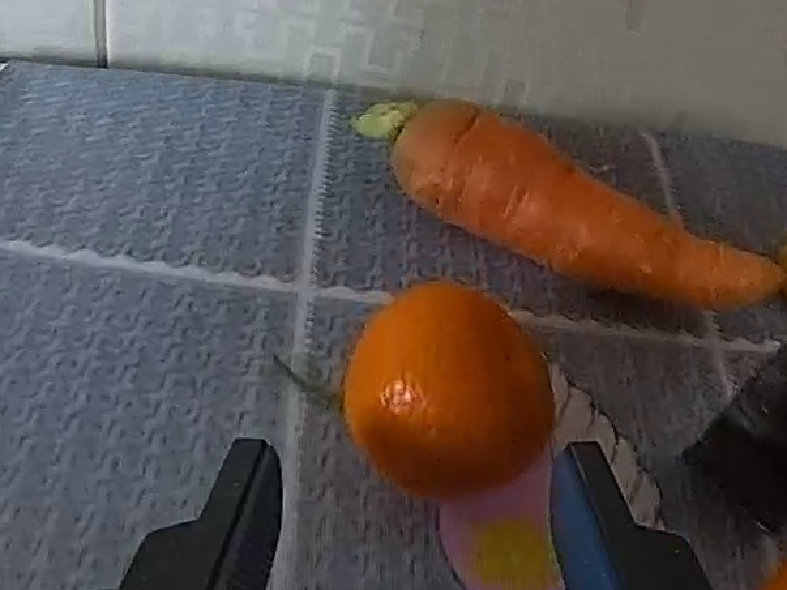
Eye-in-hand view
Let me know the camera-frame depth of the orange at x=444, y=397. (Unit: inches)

The depth is 5.4 in.

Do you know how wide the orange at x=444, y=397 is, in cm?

My estimate is 3.7 cm.

